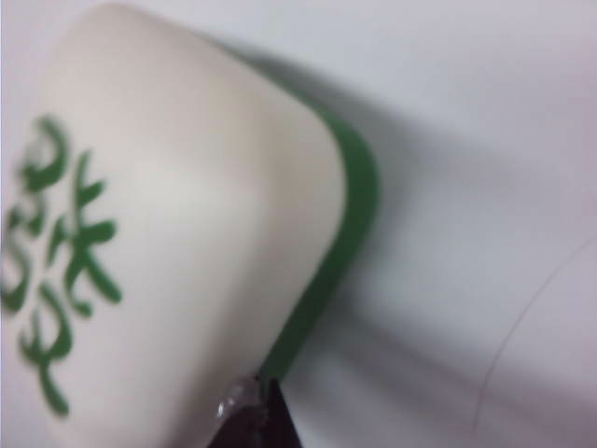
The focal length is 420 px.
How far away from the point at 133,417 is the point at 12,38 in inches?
7.44

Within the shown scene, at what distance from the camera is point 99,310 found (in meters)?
0.088

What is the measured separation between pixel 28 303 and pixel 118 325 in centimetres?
3.0

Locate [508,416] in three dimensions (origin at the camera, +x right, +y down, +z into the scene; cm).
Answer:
(5.8, 5.4, 12.0)

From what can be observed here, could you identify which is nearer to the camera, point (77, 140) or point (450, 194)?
point (77, 140)

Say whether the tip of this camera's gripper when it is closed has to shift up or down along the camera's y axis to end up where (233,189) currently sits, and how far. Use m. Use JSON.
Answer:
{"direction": "up", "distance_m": 0.043}

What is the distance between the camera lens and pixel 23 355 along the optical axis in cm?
10.3

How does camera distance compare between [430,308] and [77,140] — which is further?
[430,308]

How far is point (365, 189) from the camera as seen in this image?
0.125 m

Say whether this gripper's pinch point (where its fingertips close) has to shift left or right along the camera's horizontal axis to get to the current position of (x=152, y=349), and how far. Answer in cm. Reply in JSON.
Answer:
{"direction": "left", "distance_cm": 2.2}

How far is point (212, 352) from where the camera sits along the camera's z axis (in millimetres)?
89

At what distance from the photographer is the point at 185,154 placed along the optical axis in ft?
0.270

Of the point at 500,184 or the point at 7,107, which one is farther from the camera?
the point at 7,107

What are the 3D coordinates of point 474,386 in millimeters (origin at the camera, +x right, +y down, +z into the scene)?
(49, 47, 123)

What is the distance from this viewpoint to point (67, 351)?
93 mm

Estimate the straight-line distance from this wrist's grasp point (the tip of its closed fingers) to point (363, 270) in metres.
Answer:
0.051

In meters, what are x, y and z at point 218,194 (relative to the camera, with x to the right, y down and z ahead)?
(-0.016, -0.005, 0.081)

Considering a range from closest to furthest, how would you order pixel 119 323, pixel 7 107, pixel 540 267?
pixel 119 323 → pixel 540 267 → pixel 7 107

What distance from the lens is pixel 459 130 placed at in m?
0.115

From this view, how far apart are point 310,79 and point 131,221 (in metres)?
0.074

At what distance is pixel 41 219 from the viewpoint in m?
0.097

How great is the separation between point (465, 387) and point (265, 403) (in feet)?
0.214

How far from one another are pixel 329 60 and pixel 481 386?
105 mm

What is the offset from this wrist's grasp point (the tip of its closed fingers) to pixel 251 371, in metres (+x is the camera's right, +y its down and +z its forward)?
(-0.003, -0.003, 0.003)

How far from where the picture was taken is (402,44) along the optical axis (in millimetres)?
118

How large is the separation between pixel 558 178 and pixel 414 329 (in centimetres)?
5.7

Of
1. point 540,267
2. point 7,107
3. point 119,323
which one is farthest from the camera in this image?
point 7,107
